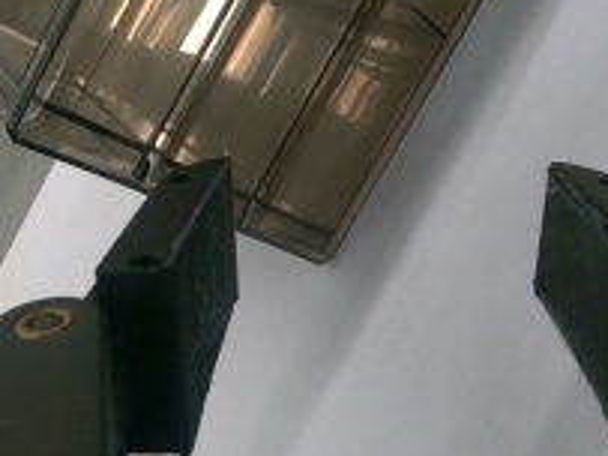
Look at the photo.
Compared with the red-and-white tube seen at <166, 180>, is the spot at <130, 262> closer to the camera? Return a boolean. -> I can't find the red-and-white tube in this picture.
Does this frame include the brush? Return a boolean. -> false
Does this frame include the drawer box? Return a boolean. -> true
